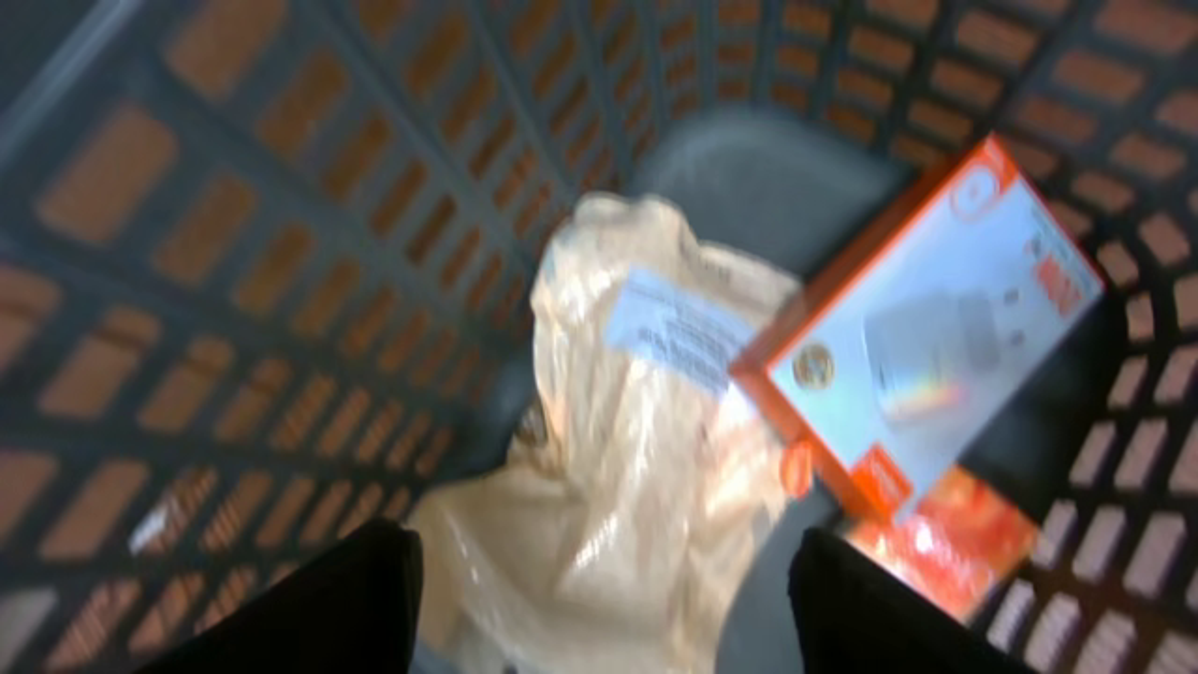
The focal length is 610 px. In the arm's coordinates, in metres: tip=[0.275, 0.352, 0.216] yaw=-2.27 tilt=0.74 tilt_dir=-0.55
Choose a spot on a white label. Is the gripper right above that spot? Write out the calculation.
White label: at (684, 334)
Going straight down, the gripper lands at: (650, 526)
Offset right in the image ≈ 0.014 m
Offset up in the image ≈ 0.073 m
Image right, in the arm's axes = (cos(yaw), sin(yaw)) = (cos(-2.27), sin(-2.27)) = (-0.644, -0.765)
Image up, in the arm's axes = (-sin(yaw), cos(yaw)) = (0.765, -0.644)
Move = offset right × image right + offset up × image up = 0.014 × (-0.644, -0.765) + 0.073 × (0.765, -0.644) = (0.047, -0.058) m
New position = tip + move = (0.275, 0.352) + (0.047, -0.058) = (0.322, 0.294) m
Length of the move = √(0.047² + (-0.058)²) = 0.075 m
Lined up (within 0.02 m)? 0.075 ≥ 0.02, so no
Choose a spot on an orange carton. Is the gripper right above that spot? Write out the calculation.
Orange carton: at (888, 364)
Going straight down, the gripper lands at: (650, 526)
Offset right in the image ≈ 0.087 m
Offset up in the image ≈ 0.058 m
Image right, in the arm's axes = (cos(yaw), sin(yaw)) = (cos(-2.27), sin(-2.27)) = (-0.644, -0.765)
Image up, in the arm's axes = (-sin(yaw), cos(yaw)) = (0.765, -0.644)
Move = offset right × image right + offset up × image up = 0.087 × (-0.644, -0.765) + 0.058 × (0.765, -0.644) = (-0.012, -0.104) m
New position = tip + move = (0.275, 0.352) + (-0.012, -0.104) = (0.263, 0.248) m
Length of the move = √((-0.012)² + (-0.104)²) = 0.105 m
Lined up (within 0.02 m)? 0.105 ≥ 0.02, so no
